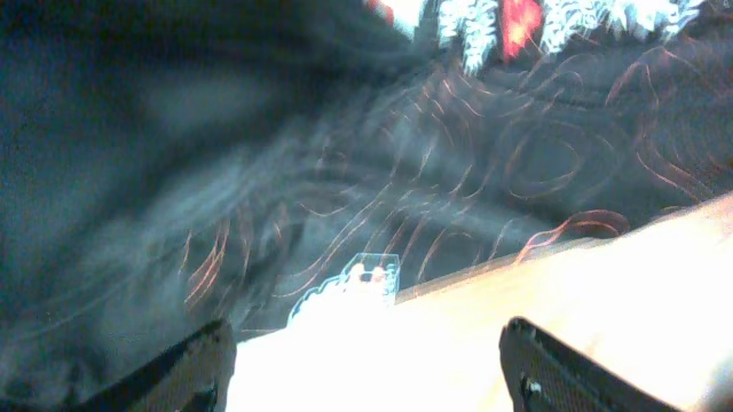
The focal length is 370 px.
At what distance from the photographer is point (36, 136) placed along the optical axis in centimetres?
13.3

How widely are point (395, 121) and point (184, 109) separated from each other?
0.311ft

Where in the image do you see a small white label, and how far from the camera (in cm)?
(364, 274), 19.1 cm

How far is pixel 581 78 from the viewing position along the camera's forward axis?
0.736ft

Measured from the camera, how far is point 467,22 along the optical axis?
0.623 ft

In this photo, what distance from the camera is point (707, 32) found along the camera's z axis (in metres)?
0.258

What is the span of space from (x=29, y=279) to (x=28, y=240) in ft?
0.052

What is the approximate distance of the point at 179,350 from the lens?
0.242ft

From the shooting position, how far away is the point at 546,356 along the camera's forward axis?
73mm

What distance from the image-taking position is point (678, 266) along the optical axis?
0.982ft

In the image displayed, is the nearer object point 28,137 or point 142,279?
point 28,137

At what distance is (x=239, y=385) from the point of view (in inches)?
6.99

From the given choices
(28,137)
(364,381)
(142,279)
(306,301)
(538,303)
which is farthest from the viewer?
(538,303)

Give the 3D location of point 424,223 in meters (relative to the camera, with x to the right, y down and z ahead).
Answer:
(0.030, 0.009, 0.200)

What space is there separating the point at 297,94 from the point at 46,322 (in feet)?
0.449

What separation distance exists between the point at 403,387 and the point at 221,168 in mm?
156

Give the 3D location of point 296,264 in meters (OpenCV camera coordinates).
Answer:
(-0.035, 0.028, 0.178)

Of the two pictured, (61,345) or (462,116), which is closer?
(61,345)
